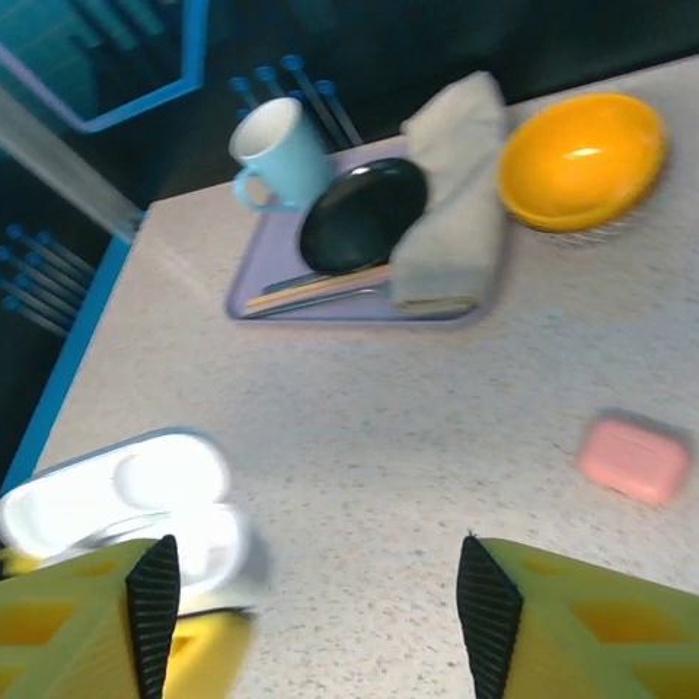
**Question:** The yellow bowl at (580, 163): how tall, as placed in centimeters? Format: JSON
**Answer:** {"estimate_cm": 7.8}

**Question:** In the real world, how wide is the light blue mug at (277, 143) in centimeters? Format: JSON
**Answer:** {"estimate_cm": 9.3}

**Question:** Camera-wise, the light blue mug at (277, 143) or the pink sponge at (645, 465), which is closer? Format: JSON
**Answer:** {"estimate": "pink sponge"}

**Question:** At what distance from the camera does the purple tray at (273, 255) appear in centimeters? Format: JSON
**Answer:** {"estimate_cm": 65.6}

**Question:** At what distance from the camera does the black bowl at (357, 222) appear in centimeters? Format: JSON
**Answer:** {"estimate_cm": 59.2}

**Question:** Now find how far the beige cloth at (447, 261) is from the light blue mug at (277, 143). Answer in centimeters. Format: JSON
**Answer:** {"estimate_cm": 22.2}

